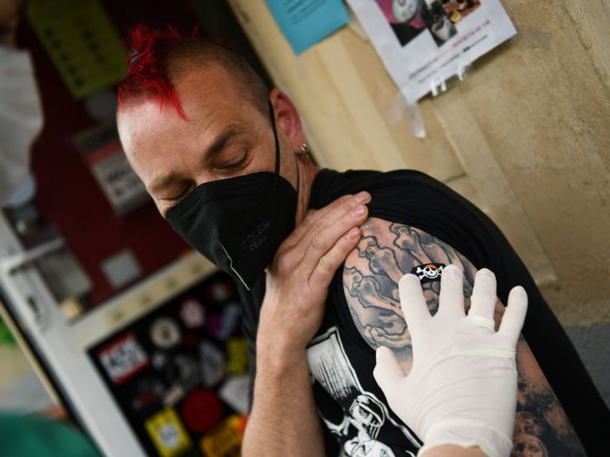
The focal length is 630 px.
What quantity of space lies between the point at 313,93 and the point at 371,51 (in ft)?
1.32

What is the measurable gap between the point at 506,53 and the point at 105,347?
2.62 meters

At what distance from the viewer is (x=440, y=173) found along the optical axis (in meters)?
2.13

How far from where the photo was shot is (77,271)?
368 centimetres

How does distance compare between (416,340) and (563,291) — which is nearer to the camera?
(416,340)

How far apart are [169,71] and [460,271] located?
85 cm

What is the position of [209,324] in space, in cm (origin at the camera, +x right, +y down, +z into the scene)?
(-55, 56, 367)

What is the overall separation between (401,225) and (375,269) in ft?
0.36

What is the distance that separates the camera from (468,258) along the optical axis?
138 centimetres

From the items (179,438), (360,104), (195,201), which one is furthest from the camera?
(179,438)

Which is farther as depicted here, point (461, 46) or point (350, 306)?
point (461, 46)

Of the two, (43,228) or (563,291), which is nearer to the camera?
(563,291)

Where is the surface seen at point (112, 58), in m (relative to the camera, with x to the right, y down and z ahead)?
(-1.13, -1.00, 3.74)

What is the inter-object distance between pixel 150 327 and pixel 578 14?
2.73 m

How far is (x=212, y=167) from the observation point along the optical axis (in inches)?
60.3

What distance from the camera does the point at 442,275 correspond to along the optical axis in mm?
1268

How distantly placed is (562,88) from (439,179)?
591mm

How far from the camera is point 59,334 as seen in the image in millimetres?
3378

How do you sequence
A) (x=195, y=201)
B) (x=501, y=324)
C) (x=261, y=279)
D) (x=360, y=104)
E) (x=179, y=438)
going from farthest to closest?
(x=179, y=438) > (x=360, y=104) > (x=261, y=279) > (x=195, y=201) > (x=501, y=324)

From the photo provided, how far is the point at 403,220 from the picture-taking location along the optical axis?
1.37 metres

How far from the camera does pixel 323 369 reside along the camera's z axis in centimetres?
157

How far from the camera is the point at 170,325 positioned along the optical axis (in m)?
3.56

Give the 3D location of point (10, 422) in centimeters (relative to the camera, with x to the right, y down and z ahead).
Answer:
(-42, 28, 91)
